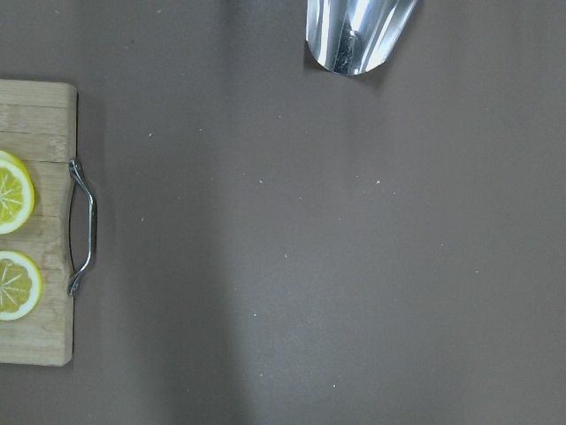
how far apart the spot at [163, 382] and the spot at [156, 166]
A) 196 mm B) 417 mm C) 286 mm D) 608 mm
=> A
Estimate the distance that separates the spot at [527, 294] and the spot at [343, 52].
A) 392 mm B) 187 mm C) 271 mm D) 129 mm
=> C
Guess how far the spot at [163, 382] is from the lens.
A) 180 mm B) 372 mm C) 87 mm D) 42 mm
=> B
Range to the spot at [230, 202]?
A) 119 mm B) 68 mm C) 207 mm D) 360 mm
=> D
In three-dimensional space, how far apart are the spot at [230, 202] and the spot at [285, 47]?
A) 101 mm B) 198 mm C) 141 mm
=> C
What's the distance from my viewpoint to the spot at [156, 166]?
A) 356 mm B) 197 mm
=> A
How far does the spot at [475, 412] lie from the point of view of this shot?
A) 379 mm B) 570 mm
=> A
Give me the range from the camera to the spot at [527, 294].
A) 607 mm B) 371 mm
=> B
